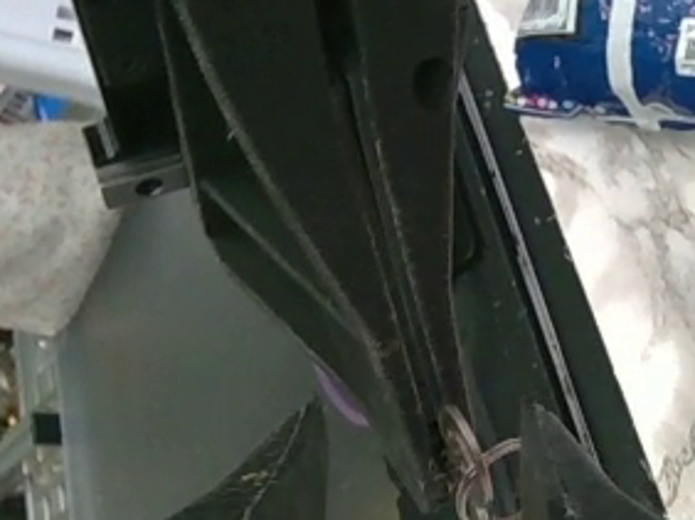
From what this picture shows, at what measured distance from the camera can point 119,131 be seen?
20.7 cm

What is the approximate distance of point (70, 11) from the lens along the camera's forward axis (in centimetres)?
45.9

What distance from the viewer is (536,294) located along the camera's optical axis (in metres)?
0.50

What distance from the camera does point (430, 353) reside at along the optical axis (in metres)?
0.17

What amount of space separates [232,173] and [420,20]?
2.16 inches

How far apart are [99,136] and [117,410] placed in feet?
2.06

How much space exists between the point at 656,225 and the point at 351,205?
12.42 inches

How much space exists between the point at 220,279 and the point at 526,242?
0.935ft

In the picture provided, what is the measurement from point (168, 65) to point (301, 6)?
33 mm

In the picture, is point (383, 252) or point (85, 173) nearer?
point (383, 252)

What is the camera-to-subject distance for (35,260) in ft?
2.66

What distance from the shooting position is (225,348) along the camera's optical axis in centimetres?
70.4

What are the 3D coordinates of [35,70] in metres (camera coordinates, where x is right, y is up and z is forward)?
(-0.139, 0.085, 0.457)

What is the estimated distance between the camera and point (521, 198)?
519 mm

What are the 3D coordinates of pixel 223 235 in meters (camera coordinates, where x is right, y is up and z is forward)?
(-0.026, 0.005, 0.211)

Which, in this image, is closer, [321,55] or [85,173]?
[321,55]

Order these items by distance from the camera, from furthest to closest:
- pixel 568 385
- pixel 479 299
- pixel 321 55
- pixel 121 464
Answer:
pixel 121 464 > pixel 479 299 > pixel 568 385 > pixel 321 55

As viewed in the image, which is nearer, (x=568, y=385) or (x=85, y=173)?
(x=568, y=385)

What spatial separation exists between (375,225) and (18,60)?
0.33 meters

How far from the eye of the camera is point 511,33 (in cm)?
54.4

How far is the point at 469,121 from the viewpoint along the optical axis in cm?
56.0

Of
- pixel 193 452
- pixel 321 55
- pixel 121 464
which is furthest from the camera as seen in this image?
pixel 121 464

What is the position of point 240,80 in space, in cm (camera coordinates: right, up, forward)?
(-1.6, 2.8, 15.3)
